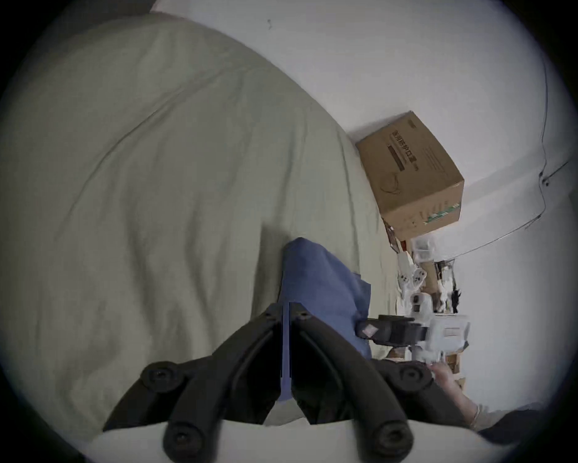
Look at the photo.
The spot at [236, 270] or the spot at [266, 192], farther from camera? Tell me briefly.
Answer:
the spot at [266, 192]
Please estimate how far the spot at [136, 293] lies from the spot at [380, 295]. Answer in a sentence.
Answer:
They're about 55.2 centimeters apart.
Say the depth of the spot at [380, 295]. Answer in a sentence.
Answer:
It's roughly 45.9 centimeters from the lens.
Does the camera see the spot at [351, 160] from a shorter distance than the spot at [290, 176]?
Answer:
Nope
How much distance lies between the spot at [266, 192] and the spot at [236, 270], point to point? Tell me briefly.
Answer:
Around 12.3 centimeters, point to point.
